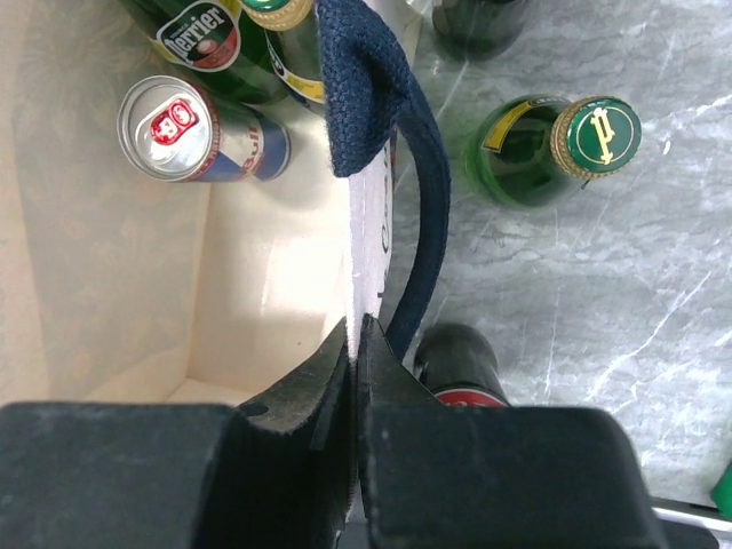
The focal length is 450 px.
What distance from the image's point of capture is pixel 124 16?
0.236 metres

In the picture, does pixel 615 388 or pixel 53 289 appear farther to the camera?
pixel 615 388

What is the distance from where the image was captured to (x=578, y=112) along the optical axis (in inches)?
6.08

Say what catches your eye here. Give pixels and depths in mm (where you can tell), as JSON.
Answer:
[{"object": "green bottle", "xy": [562, 143], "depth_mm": 160}, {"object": "navy handle", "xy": [430, 183]}]

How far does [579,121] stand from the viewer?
0.505 ft

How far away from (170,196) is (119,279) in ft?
0.231

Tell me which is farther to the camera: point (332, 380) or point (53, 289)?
point (53, 289)

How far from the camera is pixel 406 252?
0.357 metres

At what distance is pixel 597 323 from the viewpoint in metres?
0.350

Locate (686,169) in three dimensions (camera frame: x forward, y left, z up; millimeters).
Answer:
(320, -225, 74)

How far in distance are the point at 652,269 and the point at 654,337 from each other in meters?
0.055

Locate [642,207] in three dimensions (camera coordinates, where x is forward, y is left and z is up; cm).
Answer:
(32.9, -19.8, 4.8)

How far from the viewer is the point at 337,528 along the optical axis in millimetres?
84

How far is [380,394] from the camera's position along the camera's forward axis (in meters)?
0.083

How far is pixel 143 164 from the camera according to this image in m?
0.231

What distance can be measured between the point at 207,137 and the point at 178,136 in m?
0.015

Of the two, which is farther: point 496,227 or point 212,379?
point 212,379

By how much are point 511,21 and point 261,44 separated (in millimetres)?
142
